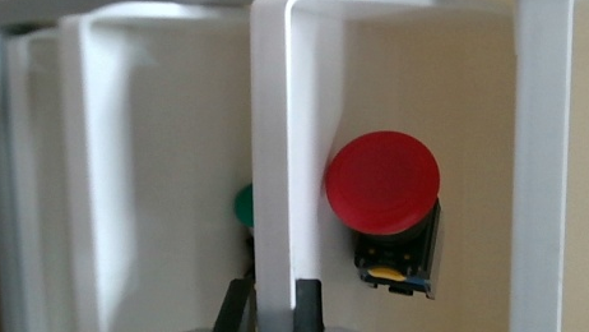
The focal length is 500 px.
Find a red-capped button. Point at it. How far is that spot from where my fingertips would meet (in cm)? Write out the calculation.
Where the fingertips would meet: pixel (275, 308), depth ~ 16.4 cm
Red-capped button: pixel (383, 179), depth ~ 17.5 cm
Forward = object depth - fingertip depth = 17.5 - 16.4 = 1.1 cm
Right of the fingertips ~ 3.8 cm
Down from the fingertips ~ -4.2 cm
Straight-line distance = sqrt(forward**2 + right**2 + down**2) = sqrt(1.1**2 + 3.8**2 + (-4.2)**2) = 5.8 cm
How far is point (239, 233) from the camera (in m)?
0.235
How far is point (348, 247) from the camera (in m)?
0.187
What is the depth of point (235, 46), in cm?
22.4
